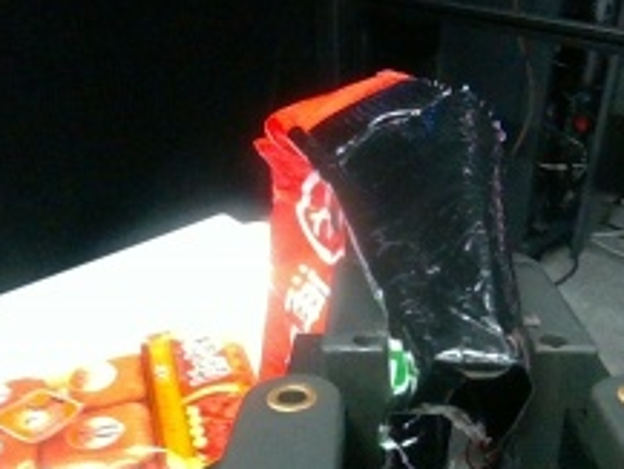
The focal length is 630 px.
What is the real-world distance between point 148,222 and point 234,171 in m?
0.27

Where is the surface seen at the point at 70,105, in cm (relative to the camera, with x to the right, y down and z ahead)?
(-46.3, -24.8, 127.1)

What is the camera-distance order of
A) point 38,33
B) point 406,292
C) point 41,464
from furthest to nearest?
1. point 38,33
2. point 41,464
3. point 406,292

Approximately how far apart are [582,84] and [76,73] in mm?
1471

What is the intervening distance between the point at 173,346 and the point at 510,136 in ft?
4.03

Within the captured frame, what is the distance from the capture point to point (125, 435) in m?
0.46

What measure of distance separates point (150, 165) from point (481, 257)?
1416 mm

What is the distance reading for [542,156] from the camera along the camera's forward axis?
169.1 centimetres

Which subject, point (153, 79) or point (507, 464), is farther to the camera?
point (153, 79)

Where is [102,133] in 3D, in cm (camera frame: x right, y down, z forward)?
(-42.6, -20.4, 133.7)

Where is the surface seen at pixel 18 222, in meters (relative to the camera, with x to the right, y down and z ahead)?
(-0.562, -0.020, 1.260)

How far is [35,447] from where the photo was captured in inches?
17.73

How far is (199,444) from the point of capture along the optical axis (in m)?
0.46

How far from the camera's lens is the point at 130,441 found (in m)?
0.46

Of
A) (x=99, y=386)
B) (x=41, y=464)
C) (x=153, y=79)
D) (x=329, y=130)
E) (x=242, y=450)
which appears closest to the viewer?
(x=242, y=450)

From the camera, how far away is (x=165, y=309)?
25.07 inches

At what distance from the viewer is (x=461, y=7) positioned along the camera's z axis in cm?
125.1

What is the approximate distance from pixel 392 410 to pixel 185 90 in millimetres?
1442

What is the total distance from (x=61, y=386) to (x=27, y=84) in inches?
33.62

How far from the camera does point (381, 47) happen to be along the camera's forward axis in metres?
1.57

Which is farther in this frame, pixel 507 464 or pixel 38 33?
pixel 38 33

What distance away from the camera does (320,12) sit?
155.2cm
